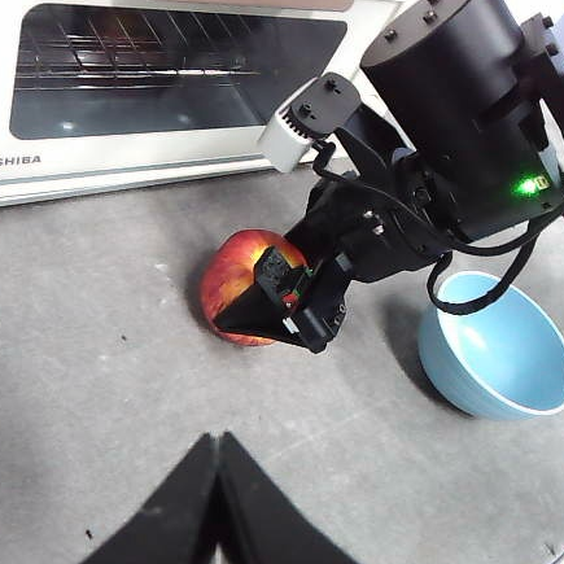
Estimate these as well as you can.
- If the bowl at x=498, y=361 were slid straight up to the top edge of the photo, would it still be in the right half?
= yes
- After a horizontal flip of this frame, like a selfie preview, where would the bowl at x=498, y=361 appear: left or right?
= left
